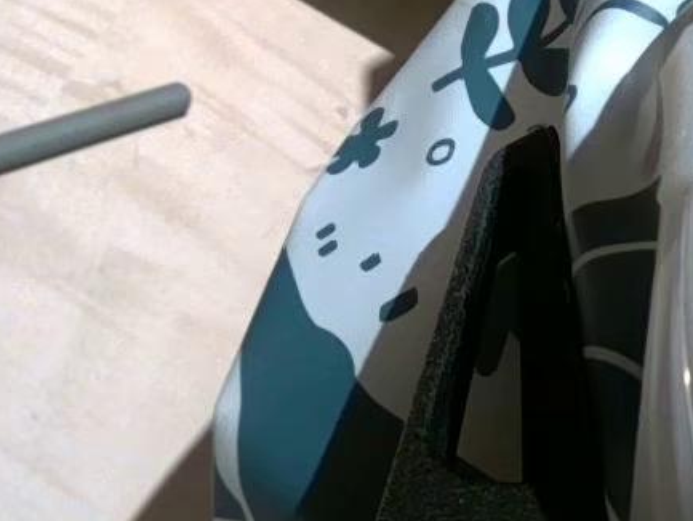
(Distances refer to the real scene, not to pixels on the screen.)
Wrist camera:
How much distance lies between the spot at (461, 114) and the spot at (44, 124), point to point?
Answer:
23.3 cm
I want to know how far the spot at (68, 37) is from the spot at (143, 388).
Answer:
12.8 cm
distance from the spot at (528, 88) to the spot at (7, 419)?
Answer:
21.4 cm
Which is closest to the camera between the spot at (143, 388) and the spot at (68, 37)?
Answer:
the spot at (143, 388)
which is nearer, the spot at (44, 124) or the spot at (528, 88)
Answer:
the spot at (528, 88)
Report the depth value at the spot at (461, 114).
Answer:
13.3 cm
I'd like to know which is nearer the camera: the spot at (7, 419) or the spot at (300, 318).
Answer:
the spot at (300, 318)
